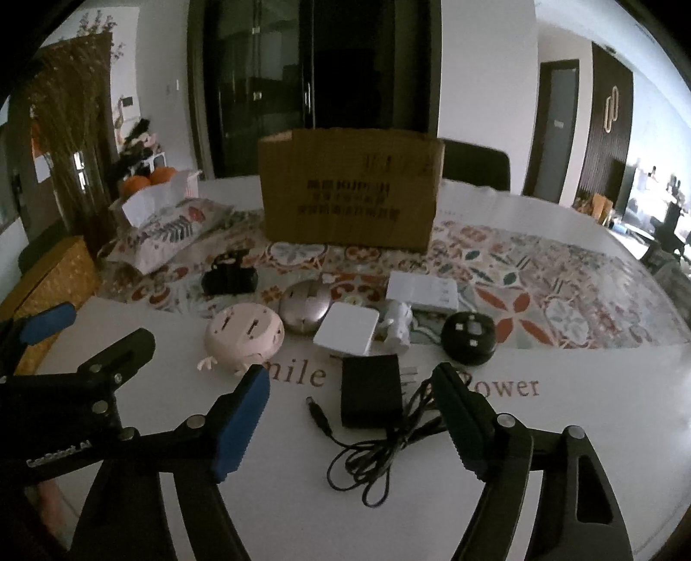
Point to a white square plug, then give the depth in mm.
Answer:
(347, 328), 220 mm

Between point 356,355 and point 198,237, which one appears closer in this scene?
point 356,355

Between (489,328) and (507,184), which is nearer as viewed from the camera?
(489,328)

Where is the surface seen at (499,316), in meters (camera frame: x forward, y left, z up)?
(0.259, -0.165, -0.021)

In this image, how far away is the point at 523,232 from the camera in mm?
430

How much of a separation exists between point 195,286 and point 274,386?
19.1cm

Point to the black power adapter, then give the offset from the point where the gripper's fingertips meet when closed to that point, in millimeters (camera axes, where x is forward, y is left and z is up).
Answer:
[371, 391], offset (40, -13, -26)

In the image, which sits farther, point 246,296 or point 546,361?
point 246,296

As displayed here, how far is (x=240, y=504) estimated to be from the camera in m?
0.126

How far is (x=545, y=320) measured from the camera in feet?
0.828

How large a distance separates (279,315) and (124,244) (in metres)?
0.326

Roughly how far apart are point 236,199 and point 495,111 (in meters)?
1.442

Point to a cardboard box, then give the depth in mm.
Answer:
(349, 192), 310 mm

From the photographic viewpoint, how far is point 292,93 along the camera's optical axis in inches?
48.93

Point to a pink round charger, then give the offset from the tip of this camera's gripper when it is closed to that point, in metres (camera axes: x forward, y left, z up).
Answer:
[244, 335], offset (0.068, 0.084, 0.007)

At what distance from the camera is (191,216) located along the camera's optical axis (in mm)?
369

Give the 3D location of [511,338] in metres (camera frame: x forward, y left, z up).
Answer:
(0.235, -0.167, -0.042)

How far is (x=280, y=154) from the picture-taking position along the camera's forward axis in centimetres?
28.8

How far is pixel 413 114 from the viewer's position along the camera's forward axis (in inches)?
52.38

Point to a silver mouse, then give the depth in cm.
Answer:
[304, 307], 23.3 cm

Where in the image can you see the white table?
(622, 446)

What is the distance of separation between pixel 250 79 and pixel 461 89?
49.78 inches

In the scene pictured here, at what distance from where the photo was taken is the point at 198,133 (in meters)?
1.325
